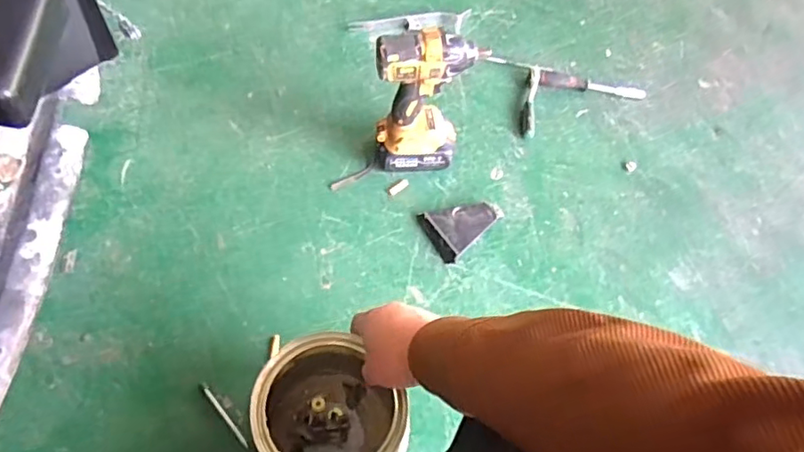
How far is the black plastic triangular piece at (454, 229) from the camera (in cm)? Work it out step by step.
Edges: (434, 249), (497, 207)
Real size parallel to the image plane ≈ 11.5 cm
Apparent size = sqrt((497 - 434)^2 + (249 - 207)^2) = 76 px
Focal length ≈ 600 px
Depth = focal length * real size / apparent size = 600 * 11.5 / 76 = 90.8 cm
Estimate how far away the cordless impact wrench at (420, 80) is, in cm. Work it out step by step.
Edges: (427, 27), (427, 170)
Real size parallel to the image plane ≈ 20.5 cm
Apparent size = 170 - 27 = 143 px
Depth = focal length * real size / apparent size = 600 * 20.5 / 143 = 86.0 cm
